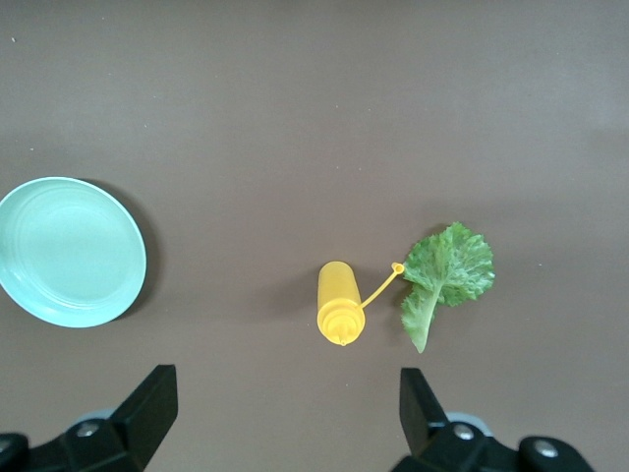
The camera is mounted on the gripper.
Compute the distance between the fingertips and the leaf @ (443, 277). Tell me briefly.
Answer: About 14.6 in.
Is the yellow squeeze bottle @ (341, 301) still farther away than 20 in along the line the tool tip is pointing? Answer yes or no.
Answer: no
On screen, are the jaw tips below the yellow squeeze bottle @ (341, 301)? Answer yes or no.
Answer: Yes.
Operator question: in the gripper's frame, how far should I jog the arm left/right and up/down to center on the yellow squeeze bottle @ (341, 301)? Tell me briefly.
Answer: It's 1.5 in to the right and 1.1 in down.
